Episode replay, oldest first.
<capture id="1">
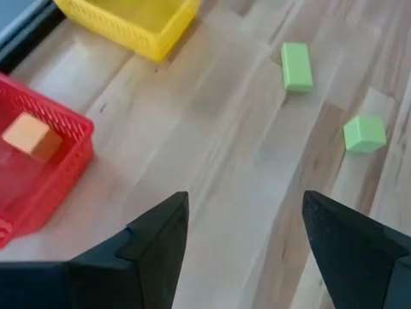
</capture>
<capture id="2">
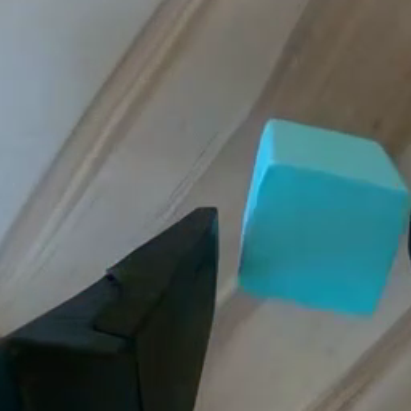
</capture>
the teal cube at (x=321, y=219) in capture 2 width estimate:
3 cm.
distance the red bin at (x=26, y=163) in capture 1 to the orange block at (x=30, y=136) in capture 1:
4 cm.
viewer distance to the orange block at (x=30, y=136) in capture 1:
24 cm.
